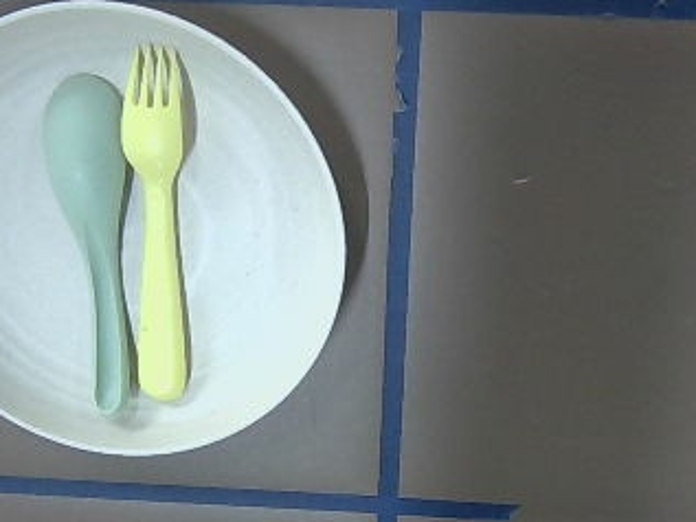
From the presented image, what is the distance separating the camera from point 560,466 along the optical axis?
478mm

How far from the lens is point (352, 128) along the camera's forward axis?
0.440 meters

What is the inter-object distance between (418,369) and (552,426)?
0.068 m

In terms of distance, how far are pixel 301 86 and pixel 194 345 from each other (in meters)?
0.126

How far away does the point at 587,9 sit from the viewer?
0.416m

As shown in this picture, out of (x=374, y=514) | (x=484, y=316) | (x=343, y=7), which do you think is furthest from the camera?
(x=374, y=514)

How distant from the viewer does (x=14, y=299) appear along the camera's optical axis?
18.52 inches

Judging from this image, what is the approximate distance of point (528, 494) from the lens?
1.589ft

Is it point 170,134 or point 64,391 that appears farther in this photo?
point 64,391

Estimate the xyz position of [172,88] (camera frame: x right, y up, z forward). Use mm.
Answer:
(-71, 69, 424)

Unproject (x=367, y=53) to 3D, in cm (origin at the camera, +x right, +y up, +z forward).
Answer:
(0.8, 8.5, 43.0)

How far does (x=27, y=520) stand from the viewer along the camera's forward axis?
0.516m

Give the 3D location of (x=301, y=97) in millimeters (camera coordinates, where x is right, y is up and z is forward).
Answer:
(-19, 69, 439)

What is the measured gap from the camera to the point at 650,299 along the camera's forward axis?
44.9 cm

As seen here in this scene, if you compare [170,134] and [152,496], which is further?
[152,496]

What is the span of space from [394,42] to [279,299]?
12.1 cm

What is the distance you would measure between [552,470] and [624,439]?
0.037 m

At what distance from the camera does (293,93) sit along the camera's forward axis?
43.9 centimetres

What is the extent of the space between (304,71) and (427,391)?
155mm

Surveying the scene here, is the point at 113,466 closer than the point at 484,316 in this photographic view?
No

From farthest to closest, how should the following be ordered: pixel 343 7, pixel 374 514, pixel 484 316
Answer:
pixel 374 514 → pixel 484 316 → pixel 343 7

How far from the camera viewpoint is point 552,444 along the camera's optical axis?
0.475m

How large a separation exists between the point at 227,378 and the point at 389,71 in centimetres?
15.5
